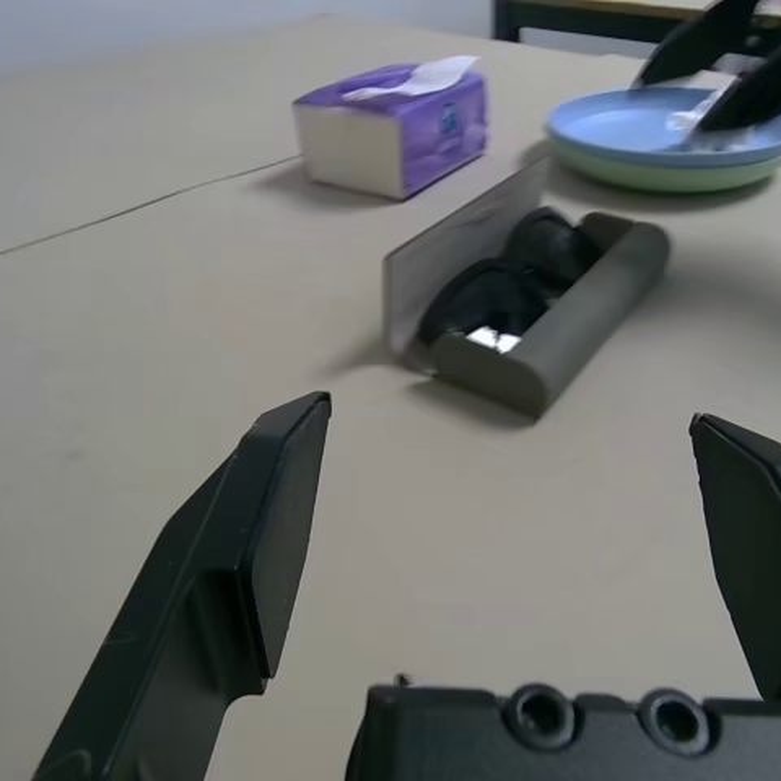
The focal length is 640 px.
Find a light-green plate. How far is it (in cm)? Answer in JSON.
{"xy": [627, 174], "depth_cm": 43.3}
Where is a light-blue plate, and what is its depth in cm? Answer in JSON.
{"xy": [620, 126], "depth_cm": 51.1}
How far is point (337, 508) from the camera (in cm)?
23.4
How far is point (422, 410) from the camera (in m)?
0.274
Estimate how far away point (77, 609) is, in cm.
20.1
